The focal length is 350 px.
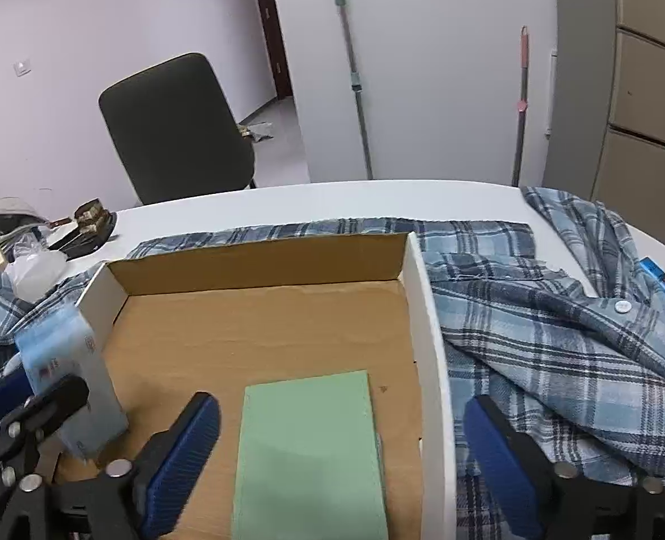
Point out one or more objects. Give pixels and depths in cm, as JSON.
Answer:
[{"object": "green cloth", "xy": [309, 481], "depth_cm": 13.7}]

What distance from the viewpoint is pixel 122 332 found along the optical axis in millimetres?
234

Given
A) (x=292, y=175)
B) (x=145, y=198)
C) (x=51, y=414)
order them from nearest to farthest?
(x=51, y=414)
(x=145, y=198)
(x=292, y=175)

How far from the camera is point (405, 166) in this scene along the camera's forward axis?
1.300 metres

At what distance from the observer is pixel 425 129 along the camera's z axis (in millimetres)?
1181

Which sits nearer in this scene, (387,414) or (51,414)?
(51,414)

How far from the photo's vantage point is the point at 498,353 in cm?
16.8

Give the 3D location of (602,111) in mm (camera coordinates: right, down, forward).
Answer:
(653, -410, 591)

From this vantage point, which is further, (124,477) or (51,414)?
(51,414)

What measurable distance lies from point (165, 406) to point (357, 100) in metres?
1.213

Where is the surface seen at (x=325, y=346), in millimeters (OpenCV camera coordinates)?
(-4, 45, 203)

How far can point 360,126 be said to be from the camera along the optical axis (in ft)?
4.031

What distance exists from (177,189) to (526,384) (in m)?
1.097

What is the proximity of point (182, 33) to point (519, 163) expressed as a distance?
2.626 metres

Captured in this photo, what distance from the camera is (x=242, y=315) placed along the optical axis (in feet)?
0.753

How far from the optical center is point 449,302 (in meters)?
0.211

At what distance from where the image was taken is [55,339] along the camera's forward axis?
12.4 centimetres

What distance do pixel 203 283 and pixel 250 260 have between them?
1.86 inches
